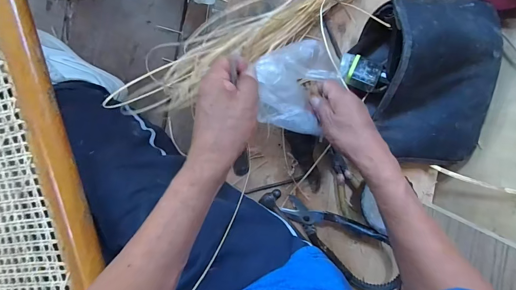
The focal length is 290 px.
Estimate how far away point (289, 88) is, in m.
0.34
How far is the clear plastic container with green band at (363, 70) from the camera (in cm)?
42.2
